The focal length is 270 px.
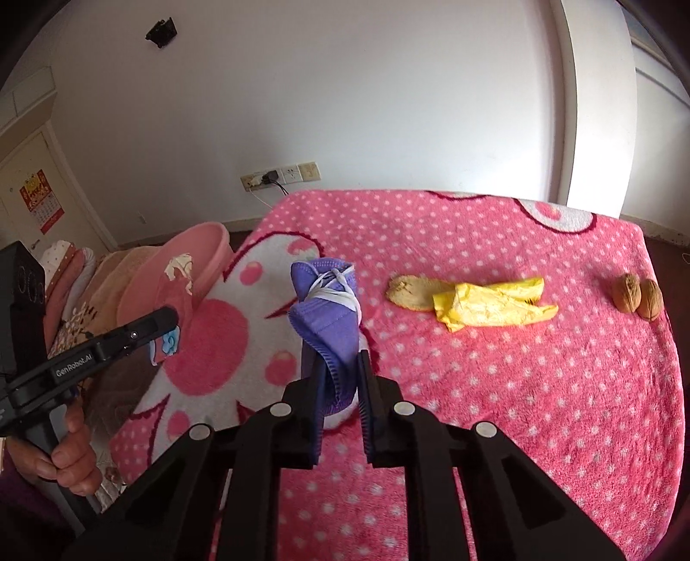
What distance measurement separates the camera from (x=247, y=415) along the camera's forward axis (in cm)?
18.2

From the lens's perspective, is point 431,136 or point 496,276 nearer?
point 496,276

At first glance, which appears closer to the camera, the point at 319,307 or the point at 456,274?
the point at 319,307

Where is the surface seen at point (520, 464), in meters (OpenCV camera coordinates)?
(0.047, 0.046, 0.048)

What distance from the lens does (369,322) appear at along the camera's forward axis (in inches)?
8.47

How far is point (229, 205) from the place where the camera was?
134.1 cm

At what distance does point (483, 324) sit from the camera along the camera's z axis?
168 mm

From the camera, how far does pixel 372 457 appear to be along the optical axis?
65mm

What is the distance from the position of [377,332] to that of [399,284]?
0.149ft

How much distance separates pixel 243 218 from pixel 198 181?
362 millimetres

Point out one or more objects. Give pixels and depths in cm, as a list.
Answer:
- yellow plastic wrapper (495, 302): 15.9 cm
- pink dotted blanket (517, 388): 14.4 cm
- purple face mask (327, 311): 12.2 cm

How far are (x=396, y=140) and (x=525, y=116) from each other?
1.611ft

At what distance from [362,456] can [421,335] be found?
9.8cm

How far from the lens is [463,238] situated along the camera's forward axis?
0.25 meters

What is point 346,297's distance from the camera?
0.441 feet

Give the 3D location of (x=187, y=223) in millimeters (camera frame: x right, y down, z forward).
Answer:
(-1082, -485, 1584)

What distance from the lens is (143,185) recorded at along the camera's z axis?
1.39m

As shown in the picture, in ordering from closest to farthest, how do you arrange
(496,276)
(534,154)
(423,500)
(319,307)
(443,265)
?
(423,500), (319,307), (496,276), (443,265), (534,154)
